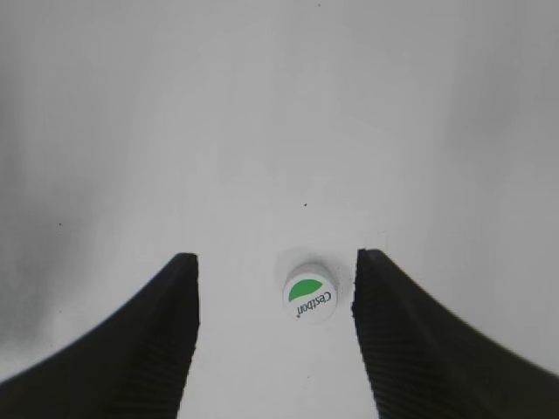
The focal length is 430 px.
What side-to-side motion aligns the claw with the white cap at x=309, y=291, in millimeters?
Right 19 millimeters.

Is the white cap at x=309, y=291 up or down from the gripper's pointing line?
Down.

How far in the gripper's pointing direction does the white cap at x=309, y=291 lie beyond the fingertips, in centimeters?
~9 centimeters.

